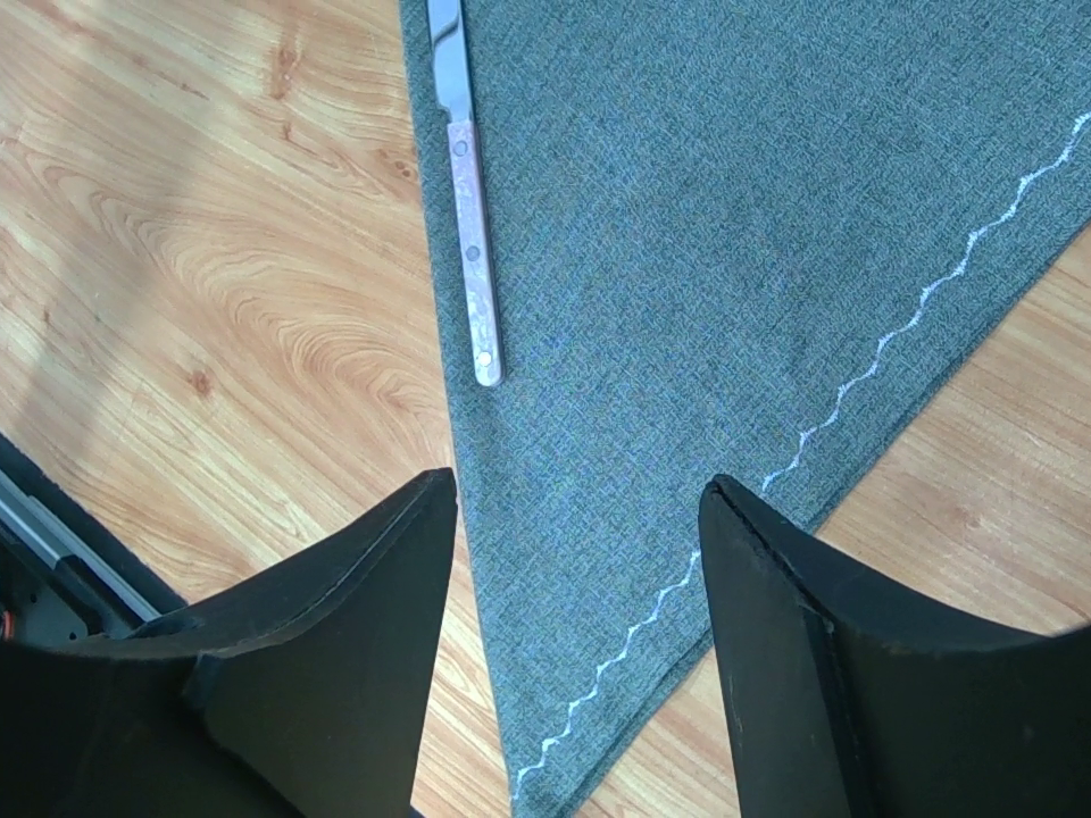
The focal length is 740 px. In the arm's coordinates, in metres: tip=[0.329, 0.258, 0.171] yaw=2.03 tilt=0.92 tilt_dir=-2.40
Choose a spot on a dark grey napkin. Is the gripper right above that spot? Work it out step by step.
Dark grey napkin: at (794, 177)
Where the gripper would land: (714, 444)
Offset right in the picture ≈ 0.031 m
Offset up in the picture ≈ 0.102 m
Picture right, in the arm's axes = (cos(yaw), sin(yaw)) = (cos(2.03), sin(2.03)) = (-0.443, 0.896)
Picture up, in the arm's axes = (-sin(yaw), cos(yaw)) = (-0.896, -0.443)
Move = offset right · picture right + offset up · picture up = 0.031 · (-0.443, 0.896) + 0.102 · (-0.896, -0.443) = (-0.105, -0.017) m
Target = tip + move = (0.329, 0.258) + (-0.105, -0.017) = (0.224, 0.241) m
Distance to move = √((-0.105)² + (-0.017)²) = 0.106 m
Lined up (within 0.02 m)? 0.106 ≥ 0.02, so no
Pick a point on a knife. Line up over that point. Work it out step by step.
Knife: at (466, 134)
Where the gripper would land: (714, 444)
Offset right in the picture ≈ -0.106 m
Offset up in the picture ≈ 0.135 m
Picture right, in the arm's axes = (cos(yaw), sin(yaw)) = (cos(2.03), sin(2.03)) = (-0.443, 0.896)
Picture up, in the arm's axes = (-sin(yaw), cos(yaw)) = (-0.896, -0.443)
Move = offset right · picture right + offset up · picture up = -0.106 · (-0.443, 0.896) + 0.135 · (-0.896, -0.443) = (-0.074, -0.155) m
Target = tip + move = (0.329, 0.258) + (-0.074, -0.155) = (0.255, 0.103) m
Distance to move = √((-0.074)² + (-0.155)²) = 0.172 m
Lined up already (within 0.02 m)? 0.172 ≥ 0.02, so no
